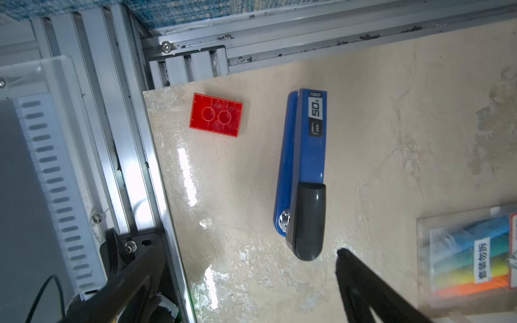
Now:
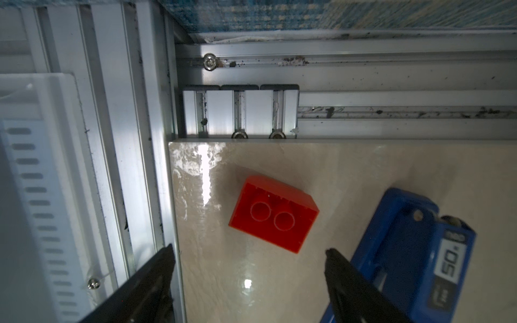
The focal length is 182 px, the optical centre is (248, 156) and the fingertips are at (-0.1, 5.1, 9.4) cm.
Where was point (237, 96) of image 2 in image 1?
[187, 61]
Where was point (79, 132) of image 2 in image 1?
[78, 96]
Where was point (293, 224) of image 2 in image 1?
[230, 117]
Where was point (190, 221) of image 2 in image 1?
[166, 148]
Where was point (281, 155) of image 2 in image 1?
[219, 85]
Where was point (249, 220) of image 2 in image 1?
[202, 121]
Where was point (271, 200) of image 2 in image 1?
[213, 105]
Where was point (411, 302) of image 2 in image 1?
[302, 137]
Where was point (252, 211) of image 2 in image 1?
[202, 114]
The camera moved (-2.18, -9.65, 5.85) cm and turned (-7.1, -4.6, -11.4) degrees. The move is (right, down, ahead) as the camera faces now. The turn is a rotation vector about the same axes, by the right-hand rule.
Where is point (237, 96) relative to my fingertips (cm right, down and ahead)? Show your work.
Match in image 1: (187, 61)
Lens distortion: small
With the camera's turn undone = (187, 61) rotated by (7.1, 4.6, 11.4) degrees = (222, 23)
Disparity in y = 23 - 96 = -73 px
Pixels from centre = 23 - 156 = -133 px
Depth = (focal length × move down - pixels from centre × move ahead) / disparity = (182 × (-9.65) - (-133) × 5.85) / (-73) = (-1756.3 - (-778.05)) / (-73) = -978.25 / (-73) = 13.4 cm
Right of the camera ≈ -0.8 cm
Down from the camera ≈ -4.1 cm
From the fingertips = (right, down, depth) - fingertips = (-0.8, -4.1, 13.4) - (-0.1, 5.1, 9.4) = (-0.7, -9.2, 4.0) cm
If I closed now, would that point be between the fingertips? no
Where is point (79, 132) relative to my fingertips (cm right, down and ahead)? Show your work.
Match in image 1: (78, 96)
Lens distortion: small
With the camera's turn undone = (78, 96) rotated by (7.1, 4.6, 11.4) degrees = (111, 43)
Disparity in y = 43 - 132 = -89 px
Pixels from centre = 43 - 156 = -113 px
Depth = (focal length × move down - pixels from centre × move ahead) / disparity = (182 × (-9.65) - (-113) × 5.85) / (-89) = (-1756.3 - (-661.05)) / (-89) = -1095.25 / (-89) = 12.3 cm
Right of the camera = (x - centre x) × depth / focal length = (79 - 248) × 12.3 / 182 = -11.4 cm
Down from the camera = (y - centre y) × depth / focal length = (132 - 156) × 12.3 / 182 = -1.6 cm
From the fingertips = (right, down, depth) - fingertips = (-11.4, -1.6, 12.3) - (-0.1, 5.1, 9.4) = (-11.3, -6.7, 2.9) cm
If I closed now, would that point be between the fingertips? no
